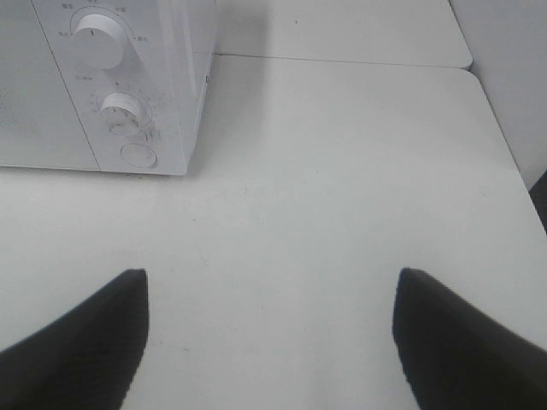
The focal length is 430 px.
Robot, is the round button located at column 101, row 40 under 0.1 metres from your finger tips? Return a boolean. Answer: False
